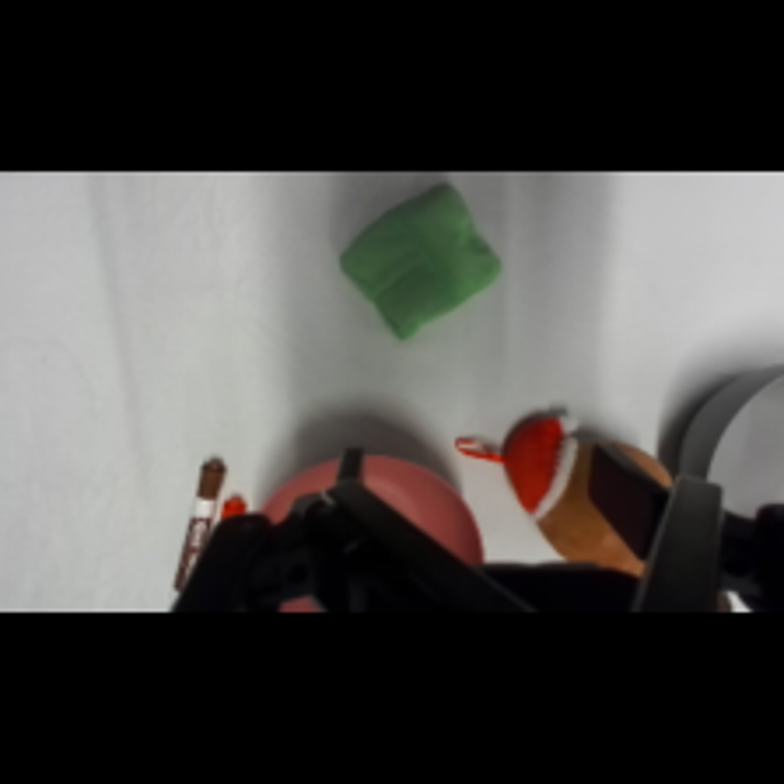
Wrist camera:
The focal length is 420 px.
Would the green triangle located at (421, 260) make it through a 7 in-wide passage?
yes
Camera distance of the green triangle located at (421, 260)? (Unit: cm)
It's roughly 28.5 cm from the lens.
